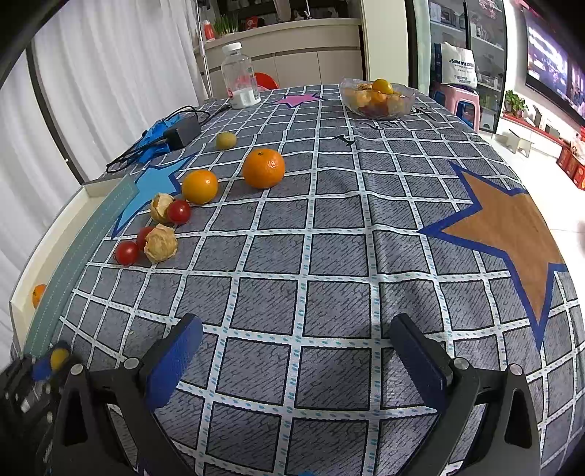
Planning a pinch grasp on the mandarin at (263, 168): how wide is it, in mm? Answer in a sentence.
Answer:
It's about 39 mm across.
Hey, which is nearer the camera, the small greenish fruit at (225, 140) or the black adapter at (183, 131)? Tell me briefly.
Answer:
Closer: the small greenish fruit
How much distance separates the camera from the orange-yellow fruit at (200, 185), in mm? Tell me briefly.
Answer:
Roughly 184 mm from the viewpoint.
